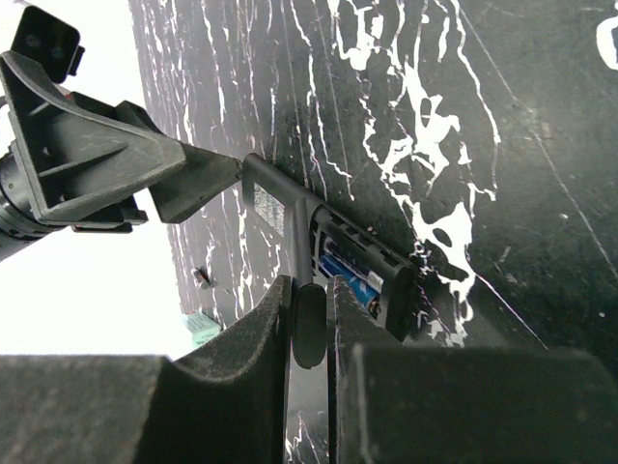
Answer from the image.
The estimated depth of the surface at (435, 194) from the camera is 14 centimeters.
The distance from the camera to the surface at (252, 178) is 26 centimeters.
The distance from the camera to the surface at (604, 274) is 10 centimeters.
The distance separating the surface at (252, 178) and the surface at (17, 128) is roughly 13 centimeters.
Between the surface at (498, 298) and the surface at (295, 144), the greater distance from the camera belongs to the surface at (295, 144).
